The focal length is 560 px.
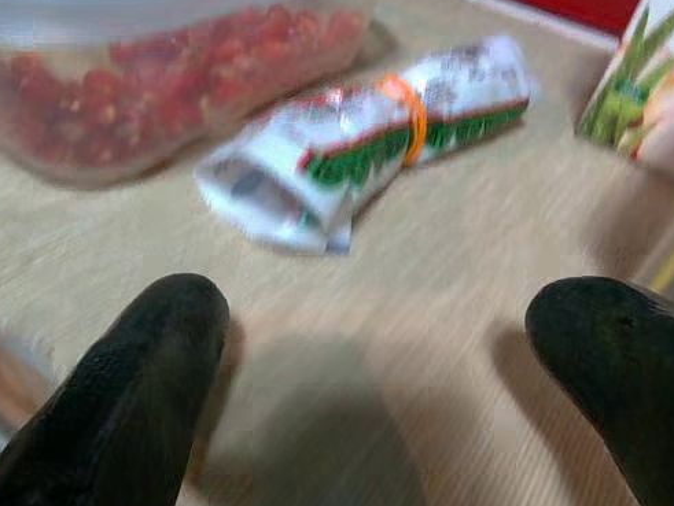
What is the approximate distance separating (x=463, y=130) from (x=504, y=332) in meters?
0.07

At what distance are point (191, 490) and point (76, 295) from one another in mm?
53

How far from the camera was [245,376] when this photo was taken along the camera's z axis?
114 millimetres

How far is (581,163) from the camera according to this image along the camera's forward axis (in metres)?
0.20

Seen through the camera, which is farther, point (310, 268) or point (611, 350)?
point (310, 268)

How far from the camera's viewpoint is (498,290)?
5.71 inches

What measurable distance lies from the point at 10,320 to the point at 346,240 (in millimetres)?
79

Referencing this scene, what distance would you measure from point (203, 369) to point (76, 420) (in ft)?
0.10

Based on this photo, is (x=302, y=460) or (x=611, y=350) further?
(x=302, y=460)

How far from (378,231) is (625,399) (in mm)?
86

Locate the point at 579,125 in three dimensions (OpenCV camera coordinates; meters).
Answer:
(0.098, -0.051, 0.224)

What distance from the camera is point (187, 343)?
0.08 m

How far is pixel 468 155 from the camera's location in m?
0.19

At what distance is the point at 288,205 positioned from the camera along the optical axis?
0.14 meters

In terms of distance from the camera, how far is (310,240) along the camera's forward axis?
0.467 ft

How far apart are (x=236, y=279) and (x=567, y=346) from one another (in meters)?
0.08

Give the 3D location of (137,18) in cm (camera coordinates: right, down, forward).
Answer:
(-4.1, -4.8, 11.5)

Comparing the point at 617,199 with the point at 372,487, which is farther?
the point at 617,199

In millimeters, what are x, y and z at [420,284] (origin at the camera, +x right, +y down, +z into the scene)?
(21, 8, 142)

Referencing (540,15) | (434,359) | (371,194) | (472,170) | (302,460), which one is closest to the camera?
(302,460)

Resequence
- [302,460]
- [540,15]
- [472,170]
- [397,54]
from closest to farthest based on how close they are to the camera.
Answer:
1. [302,460]
2. [472,170]
3. [397,54]
4. [540,15]

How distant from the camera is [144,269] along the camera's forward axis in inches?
5.19

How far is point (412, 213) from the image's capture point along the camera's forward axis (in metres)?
0.16
